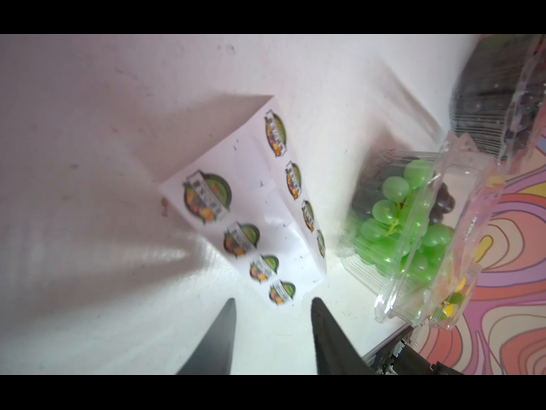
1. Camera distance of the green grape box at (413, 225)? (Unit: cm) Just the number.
13.6
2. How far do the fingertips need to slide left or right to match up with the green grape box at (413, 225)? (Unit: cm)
9.9 right
